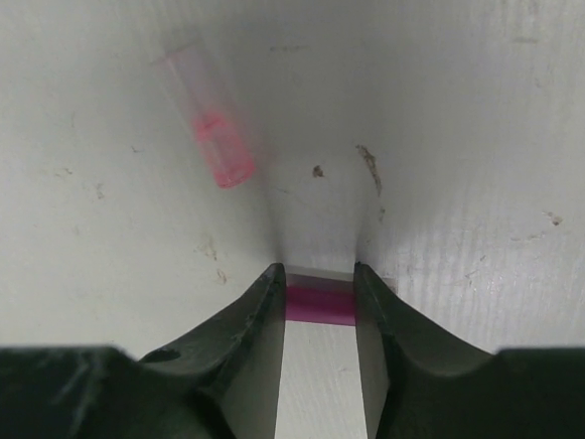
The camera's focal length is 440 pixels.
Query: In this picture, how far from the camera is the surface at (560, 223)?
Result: 0.123 m
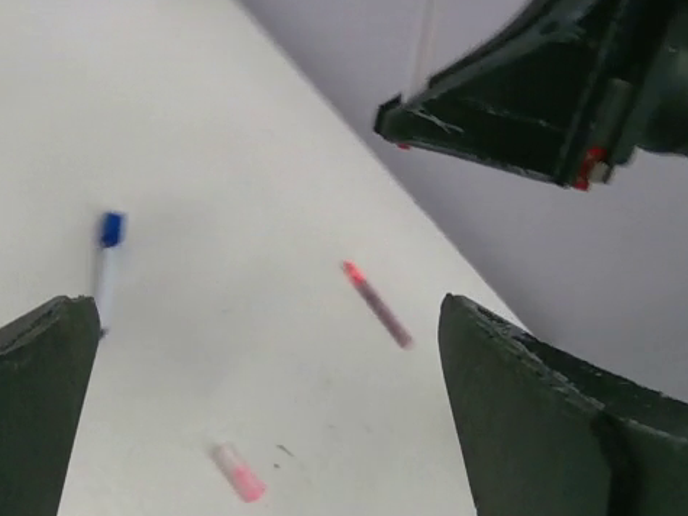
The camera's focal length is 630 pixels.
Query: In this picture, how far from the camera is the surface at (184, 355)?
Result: 0.407 m
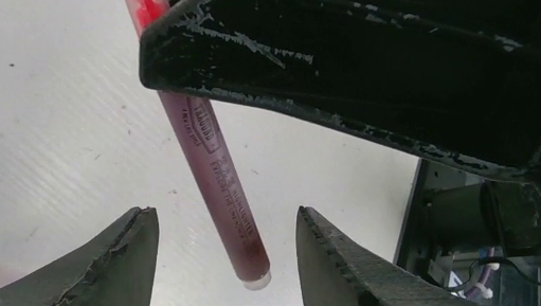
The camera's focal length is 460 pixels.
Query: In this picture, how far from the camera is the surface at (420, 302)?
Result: 0.073 m
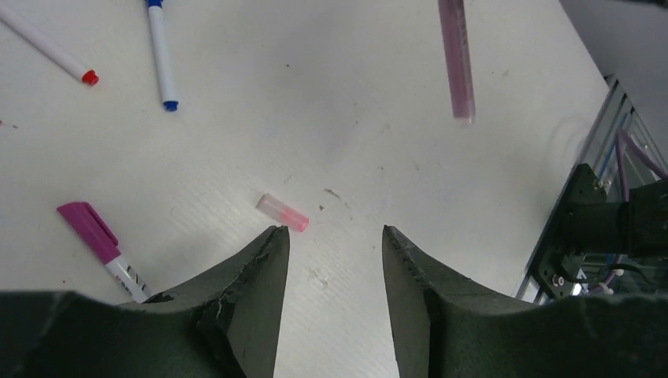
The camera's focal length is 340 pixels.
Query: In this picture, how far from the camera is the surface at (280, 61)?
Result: 0.280 m
